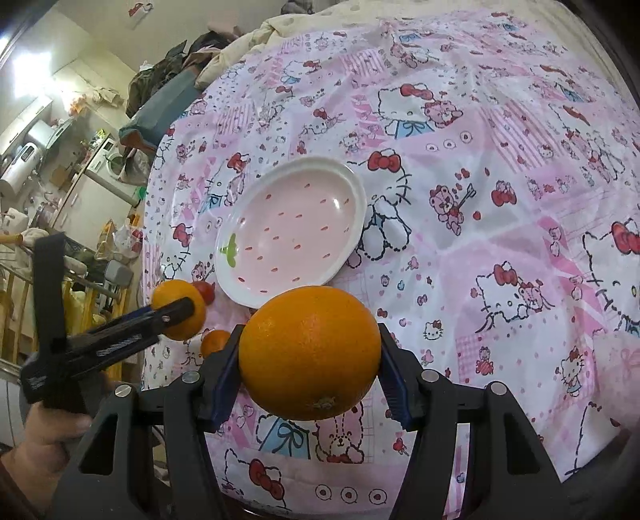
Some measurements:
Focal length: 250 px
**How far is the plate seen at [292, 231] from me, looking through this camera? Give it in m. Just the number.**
0.293

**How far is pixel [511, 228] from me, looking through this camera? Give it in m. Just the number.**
0.167

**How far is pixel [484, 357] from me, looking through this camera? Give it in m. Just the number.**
0.140

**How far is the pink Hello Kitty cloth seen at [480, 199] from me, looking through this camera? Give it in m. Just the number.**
0.193

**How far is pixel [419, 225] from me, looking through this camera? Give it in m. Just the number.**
0.215

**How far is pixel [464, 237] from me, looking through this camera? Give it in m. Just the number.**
0.194

